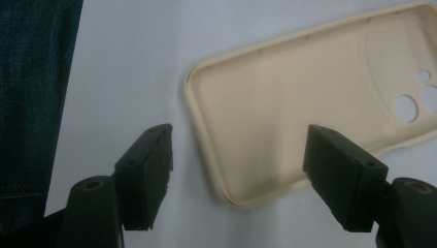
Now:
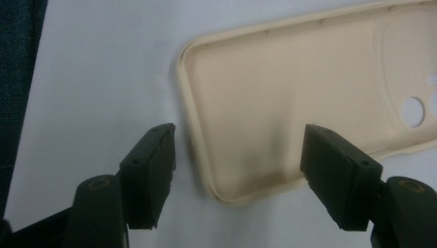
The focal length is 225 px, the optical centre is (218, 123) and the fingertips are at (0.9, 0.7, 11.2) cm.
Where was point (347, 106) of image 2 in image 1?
[341, 108]
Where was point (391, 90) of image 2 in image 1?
[381, 90]
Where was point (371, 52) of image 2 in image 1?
[357, 59]
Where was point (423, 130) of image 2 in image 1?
[419, 124]
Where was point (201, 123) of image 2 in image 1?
[210, 134]
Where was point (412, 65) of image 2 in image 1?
[398, 66]
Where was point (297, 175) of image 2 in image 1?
[301, 176]
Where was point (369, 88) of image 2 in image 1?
[360, 90]
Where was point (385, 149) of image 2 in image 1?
[385, 145]
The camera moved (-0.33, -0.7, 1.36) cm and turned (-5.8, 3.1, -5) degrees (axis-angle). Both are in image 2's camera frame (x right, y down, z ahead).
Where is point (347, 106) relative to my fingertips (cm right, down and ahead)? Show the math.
Same point in image 1: (341, 108)
Lens distortion: small
With the camera's turn undone = (341, 108) rotated by (5.8, -3.1, 5) degrees = (328, 96)
Disparity in x = 328 - 347 = -19 px
Pixels from centre = 328 - 218 = 110 px
Depth = (focal length * move right - pixels from centre * move ahead) / disparity = (225 * (-0.33) - 110 * 1.36) / (-19) = (-74.25 - 149.6) / (-19) = -223.85 / (-19) = 11.8 cm
Right of the camera = (x - centre x) * depth / focal length = (347 - 218) * 11.8 / 225 = 6.8 cm
Down from the camera = (y - centre y) * depth / focal length = (106 - 123) * 11.8 / 225 = -0.9 cm
From the fingertips = (right, down, depth) - fingertips = (6.8, -0.9, 11.8) - (0.9, 0.7, 11.2) = (5.9, -1.6, 0.6) cm
Between the fingers? no
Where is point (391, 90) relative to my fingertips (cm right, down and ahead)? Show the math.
Same point in image 1: (381, 90)
Lens distortion: small
With the camera's turn undone = (381, 90) rotated by (5.8, -3.1, 5) degrees = (369, 82)
Disparity in x = 369 - 391 = -22 px
Pixels from centre = 369 - 218 = 151 px
Depth = (focal length * move right - pixels from centre * move ahead) / disparity = (225 * (-0.33) - 151 * 1.36) / (-22) = (-74.25 - 205.36) / (-22) = -279.61 / (-22) = 12.7 cm
Right of the camera = (x - centre x) * depth / focal length = (391 - 218) * 12.7 / 225 = 9.8 cm
Down from the camera = (y - centre y) * depth / focal length = (90 - 123) * 12.7 / 225 = -1.9 cm
From the fingertips = (right, down, depth) - fingertips = (9.8, -1.9, 12.7) - (0.9, 0.7, 11.2) = (8.9, -2.6, 1.5) cm
Between the fingers? no
